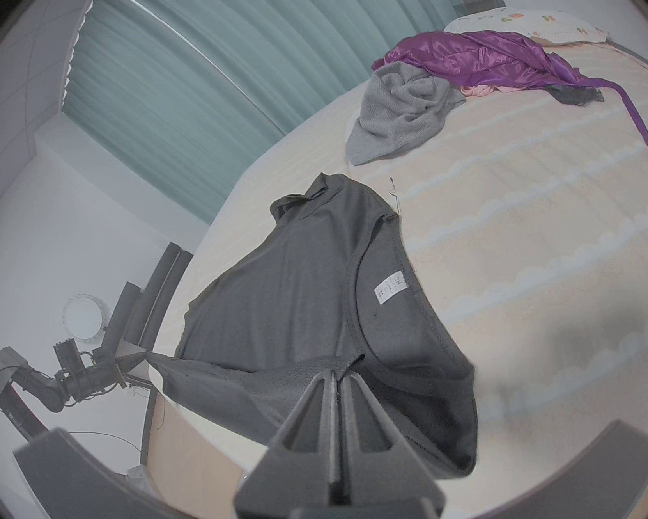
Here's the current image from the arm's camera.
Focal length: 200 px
In the comparison between the spot at pixel (497, 147) and the spot at pixel (459, 262), the closer to the camera is the spot at pixel (459, 262).
The distance between the lens and the spot at pixel (379, 327) is 16.7 cm.
The camera sees the spot at pixel (195, 194) at a depth of 209.2 cm.
From where the picture was taken, the spot at pixel (194, 296) is about 59.4 cm away.
The distance between the lens and the spot at pixel (177, 339) is 51.7 cm.
Seen from the camera, the spot at pixel (476, 331) lies at a depth of 11.8 cm.
A straight line from the spot at pixel (476, 331) to the spot at pixel (177, 339) would be 71.7 cm long.
